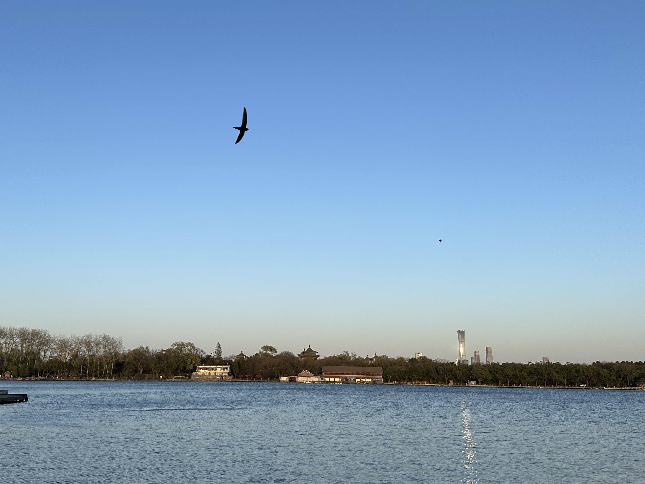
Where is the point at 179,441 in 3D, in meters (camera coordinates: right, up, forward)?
(-8.95, -12.38, 38.34)

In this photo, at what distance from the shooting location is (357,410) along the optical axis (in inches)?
3076

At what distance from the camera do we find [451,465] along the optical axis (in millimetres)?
30707

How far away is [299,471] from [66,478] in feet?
32.1

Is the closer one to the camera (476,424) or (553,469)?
(553,469)

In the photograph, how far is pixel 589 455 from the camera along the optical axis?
36.8 meters

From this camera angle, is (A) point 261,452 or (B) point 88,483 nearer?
(B) point 88,483

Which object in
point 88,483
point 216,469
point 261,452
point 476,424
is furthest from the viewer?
point 476,424

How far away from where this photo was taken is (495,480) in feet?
86.8

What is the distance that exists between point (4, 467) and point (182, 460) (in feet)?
26.1

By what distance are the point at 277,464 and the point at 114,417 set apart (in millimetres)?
33527

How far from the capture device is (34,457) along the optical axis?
28792mm

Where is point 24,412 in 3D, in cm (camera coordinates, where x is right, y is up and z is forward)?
(-2898, -1651, 5882)

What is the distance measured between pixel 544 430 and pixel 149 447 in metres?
33.9

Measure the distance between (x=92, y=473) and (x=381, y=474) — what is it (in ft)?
39.8

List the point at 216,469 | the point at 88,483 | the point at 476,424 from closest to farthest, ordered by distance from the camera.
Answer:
1. the point at 88,483
2. the point at 216,469
3. the point at 476,424

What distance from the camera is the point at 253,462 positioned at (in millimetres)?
29869

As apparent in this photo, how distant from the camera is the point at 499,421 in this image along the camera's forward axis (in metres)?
62.4

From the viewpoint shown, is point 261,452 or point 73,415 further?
point 73,415

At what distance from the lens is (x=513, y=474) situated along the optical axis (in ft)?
93.5

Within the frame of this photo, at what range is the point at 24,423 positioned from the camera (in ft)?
151

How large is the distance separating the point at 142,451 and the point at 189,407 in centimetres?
4255

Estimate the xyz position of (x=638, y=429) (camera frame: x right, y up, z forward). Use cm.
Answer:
(2775, -1652, 5744)
